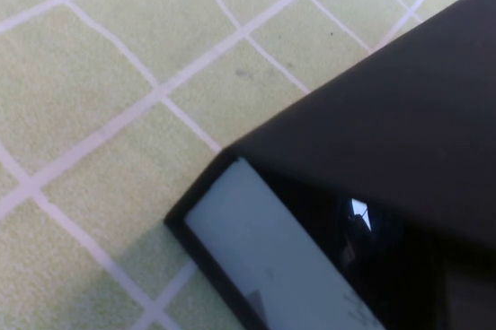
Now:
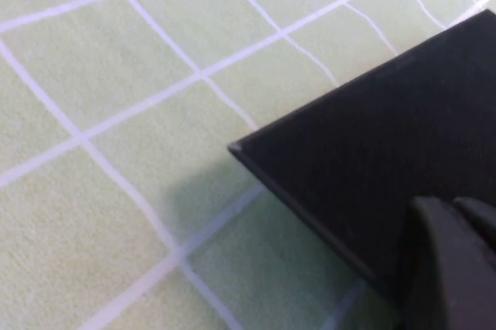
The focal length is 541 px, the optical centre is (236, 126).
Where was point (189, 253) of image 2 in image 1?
[43, 183]
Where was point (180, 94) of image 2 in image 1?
[35, 19]
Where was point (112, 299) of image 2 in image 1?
out of view
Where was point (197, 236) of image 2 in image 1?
[53, 165]
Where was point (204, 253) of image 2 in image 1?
[62, 182]
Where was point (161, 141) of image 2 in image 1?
[10, 68]
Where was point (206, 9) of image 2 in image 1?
out of view
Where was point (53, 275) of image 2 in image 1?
out of view
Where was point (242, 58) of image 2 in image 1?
out of view
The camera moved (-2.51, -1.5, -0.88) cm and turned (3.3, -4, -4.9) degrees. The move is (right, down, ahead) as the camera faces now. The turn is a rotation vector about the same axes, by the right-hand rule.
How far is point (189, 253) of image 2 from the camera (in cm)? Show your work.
In image 1: (43, 183)
Lens distortion: small
Corrected for the turn = (43, 183) rotated by (-3.3, 4, 4.9) degrees = (78, 198)
Parallax in x = 78 - 189 = -111 px
Pixels from centre = 78 - 236 = -158 px
Depth = (focal length · move right - pixels from centre · move ahead) / parallax = (541 · (-2.51) - (-158) · (-0.88)) / (-111) = (-1357.91 - 139.04) / (-111) = -1496.95 / (-111) = 13.5 cm
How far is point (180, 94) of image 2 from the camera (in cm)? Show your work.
In image 1: (35, 19)
Lens distortion: small
Corrected for the turn = (35, 19) rotated by (-3.3, 4, 4.9) degrees = (87, 38)
Parallax in x = 87 - 180 = -93 px
Pixels from centre = 87 - 236 = -149 px
Depth = (focal length · move right - pixels from centre · move ahead) / parallax = (541 · (-2.51) - (-149) · (-0.88)) / (-93) = (-1357.91 - 131.12) / (-93) = -1489.03 / (-93) = 16.0 cm
